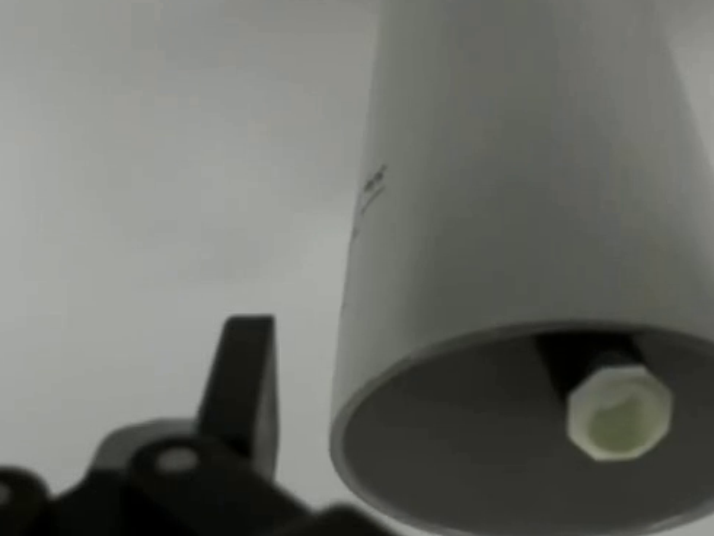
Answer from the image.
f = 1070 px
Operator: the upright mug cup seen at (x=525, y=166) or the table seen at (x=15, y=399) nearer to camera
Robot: the upright mug cup
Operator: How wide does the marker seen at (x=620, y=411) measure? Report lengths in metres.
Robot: 0.014m
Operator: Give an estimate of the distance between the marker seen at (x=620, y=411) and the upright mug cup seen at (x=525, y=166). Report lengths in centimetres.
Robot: 5.2cm
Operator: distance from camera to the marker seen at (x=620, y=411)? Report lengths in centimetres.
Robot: 16.6cm
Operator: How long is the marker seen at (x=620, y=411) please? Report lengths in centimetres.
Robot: 2.1cm
